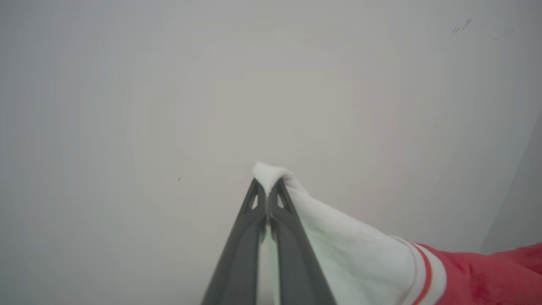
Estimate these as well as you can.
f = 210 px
Q1. If you stretched a string from the surface at x=184, y=64 straight to the surface at x=181, y=72, how long would it be? (in inches)
A1. 0.6 in

Q2. What depth would a depth sensor at the camera report for the surface at x=181, y=72? (in inches)
A2. 15.2 in

Q3. What's the distance to the surface at x=184, y=64 from the camera position? (in inches)
A3. 15.2 in

